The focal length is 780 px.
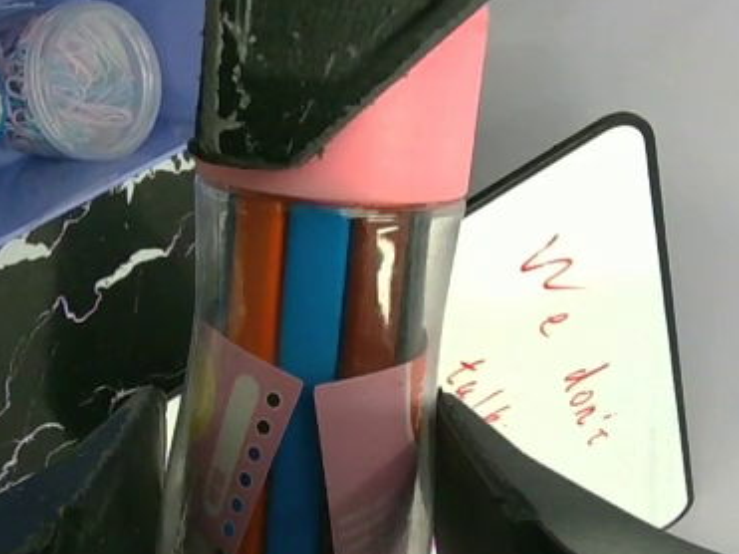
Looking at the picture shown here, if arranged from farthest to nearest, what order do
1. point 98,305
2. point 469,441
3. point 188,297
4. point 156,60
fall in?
point 188,297 > point 98,305 > point 156,60 > point 469,441

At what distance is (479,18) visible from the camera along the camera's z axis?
0.367ft

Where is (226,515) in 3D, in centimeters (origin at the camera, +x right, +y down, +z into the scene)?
(-2.2, 3.6, 11.6)

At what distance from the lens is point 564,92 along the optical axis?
0.540 m

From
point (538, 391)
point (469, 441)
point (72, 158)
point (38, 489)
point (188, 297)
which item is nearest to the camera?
point (38, 489)

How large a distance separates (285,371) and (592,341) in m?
0.388

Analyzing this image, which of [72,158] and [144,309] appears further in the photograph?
[144,309]

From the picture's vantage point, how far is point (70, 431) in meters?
0.360

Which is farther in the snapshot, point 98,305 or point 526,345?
point 526,345

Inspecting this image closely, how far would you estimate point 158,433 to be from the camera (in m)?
0.120

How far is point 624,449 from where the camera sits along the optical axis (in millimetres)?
556

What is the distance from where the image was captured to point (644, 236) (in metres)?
0.436

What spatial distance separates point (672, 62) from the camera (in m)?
0.497

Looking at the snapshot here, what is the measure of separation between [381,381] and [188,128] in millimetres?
245

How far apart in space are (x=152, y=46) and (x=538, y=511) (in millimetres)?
273

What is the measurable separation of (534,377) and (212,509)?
14.59 inches

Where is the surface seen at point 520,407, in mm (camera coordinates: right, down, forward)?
(90, 79, 477)

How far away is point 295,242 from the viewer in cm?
10.6

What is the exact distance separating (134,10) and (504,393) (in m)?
0.288

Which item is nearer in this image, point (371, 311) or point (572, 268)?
point (371, 311)

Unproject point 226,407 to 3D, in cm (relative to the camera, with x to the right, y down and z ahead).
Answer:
(-2.1, 1.9, 11.5)

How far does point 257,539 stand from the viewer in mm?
115

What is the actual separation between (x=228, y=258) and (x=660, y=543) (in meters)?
0.066
